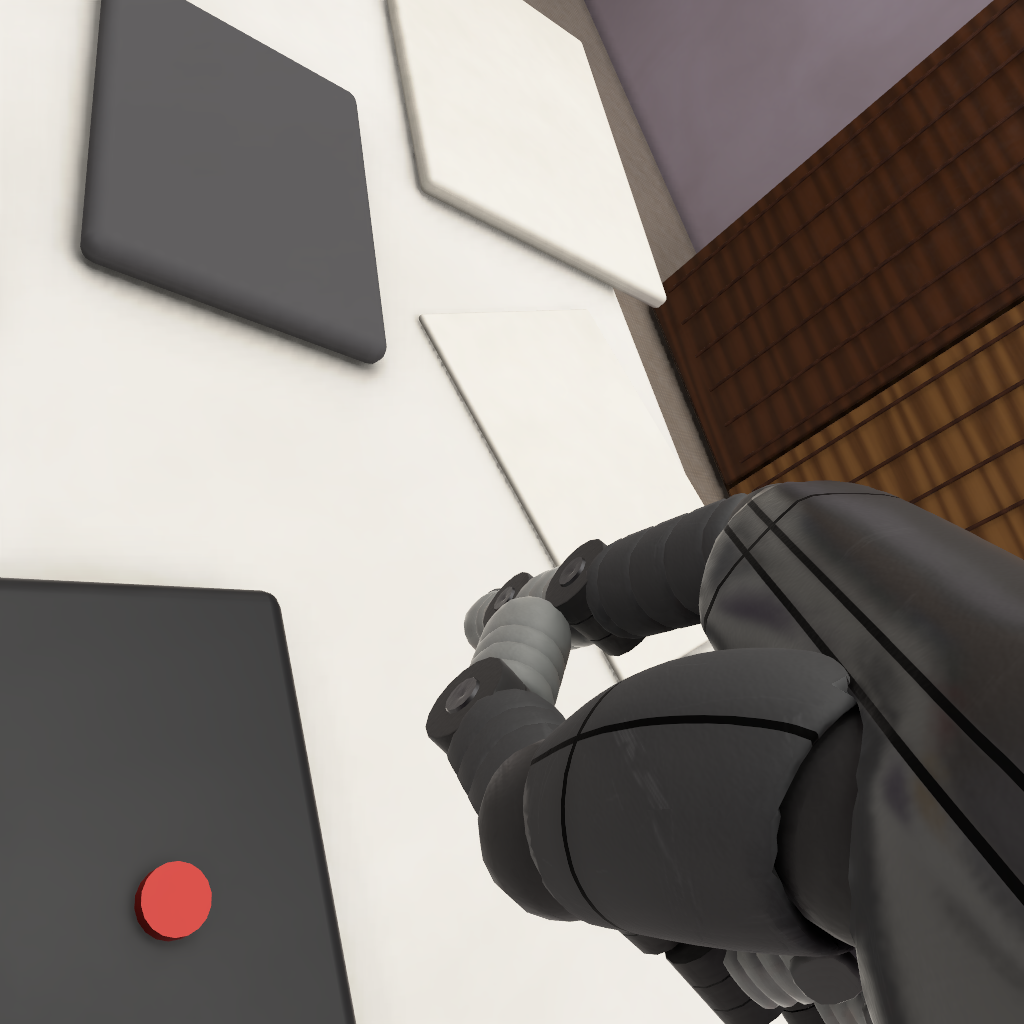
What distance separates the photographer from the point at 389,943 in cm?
37.7

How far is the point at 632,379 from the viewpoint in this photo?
0.723 m

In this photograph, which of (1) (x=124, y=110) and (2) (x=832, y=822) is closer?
(2) (x=832, y=822)

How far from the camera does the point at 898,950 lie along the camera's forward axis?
0.062m

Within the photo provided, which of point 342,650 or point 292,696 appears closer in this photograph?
point 292,696

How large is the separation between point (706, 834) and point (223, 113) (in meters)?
0.543

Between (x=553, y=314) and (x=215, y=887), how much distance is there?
0.470m

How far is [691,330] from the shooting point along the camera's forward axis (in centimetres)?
241.3

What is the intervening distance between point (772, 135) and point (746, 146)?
0.282 feet

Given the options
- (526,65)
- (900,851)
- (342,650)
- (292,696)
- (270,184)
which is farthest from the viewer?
(526,65)

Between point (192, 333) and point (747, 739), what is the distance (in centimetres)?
43.6

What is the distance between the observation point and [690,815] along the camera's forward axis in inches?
3.07

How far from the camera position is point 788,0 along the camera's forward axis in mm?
2790

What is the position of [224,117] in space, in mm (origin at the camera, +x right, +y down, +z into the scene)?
(-155, -213, 532)

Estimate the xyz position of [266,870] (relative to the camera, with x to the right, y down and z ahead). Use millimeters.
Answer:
(-81, 118, 323)

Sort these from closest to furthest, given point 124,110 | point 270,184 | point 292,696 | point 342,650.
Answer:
point 292,696
point 342,650
point 124,110
point 270,184

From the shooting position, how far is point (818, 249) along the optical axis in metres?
2.176

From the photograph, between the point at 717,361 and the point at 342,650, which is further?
the point at 717,361

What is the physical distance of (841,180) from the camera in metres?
2.152

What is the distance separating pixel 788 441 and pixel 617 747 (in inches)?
86.26

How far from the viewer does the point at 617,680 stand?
1.781 ft

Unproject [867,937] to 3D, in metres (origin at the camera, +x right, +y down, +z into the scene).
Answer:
(0.024, 0.028, 0.065)

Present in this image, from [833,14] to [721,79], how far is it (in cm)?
36.6
